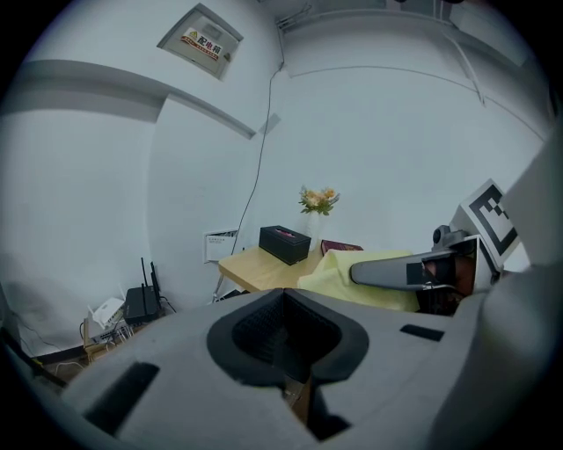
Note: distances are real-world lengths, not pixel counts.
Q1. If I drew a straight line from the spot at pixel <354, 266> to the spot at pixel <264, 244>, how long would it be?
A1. My estimate is 488 millimeters.

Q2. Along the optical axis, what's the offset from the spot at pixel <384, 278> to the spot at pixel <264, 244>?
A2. Roughly 493 millimeters farther from the camera.

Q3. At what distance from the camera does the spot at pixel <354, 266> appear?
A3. Roughly 136 millimeters.

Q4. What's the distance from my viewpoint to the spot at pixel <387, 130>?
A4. Approximately 576 millimeters.

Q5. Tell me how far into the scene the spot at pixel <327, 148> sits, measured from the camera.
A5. The spot at pixel <327, 148> sits about 780 millimeters away.

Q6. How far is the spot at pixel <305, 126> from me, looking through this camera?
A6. I'd estimate 835 millimeters.

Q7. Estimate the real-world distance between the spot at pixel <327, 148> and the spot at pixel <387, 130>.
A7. The distance is about 403 millimeters.

